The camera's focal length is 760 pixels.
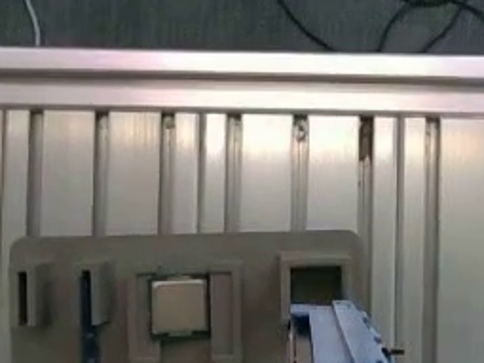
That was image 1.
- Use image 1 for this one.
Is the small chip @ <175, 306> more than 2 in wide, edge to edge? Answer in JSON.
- {"estimate": false}
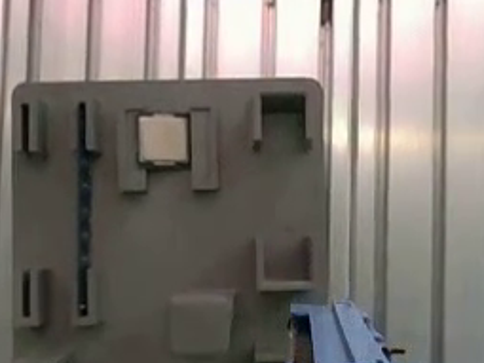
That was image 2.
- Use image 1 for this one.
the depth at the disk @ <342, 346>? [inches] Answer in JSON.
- {"estimate_in": 7.1}
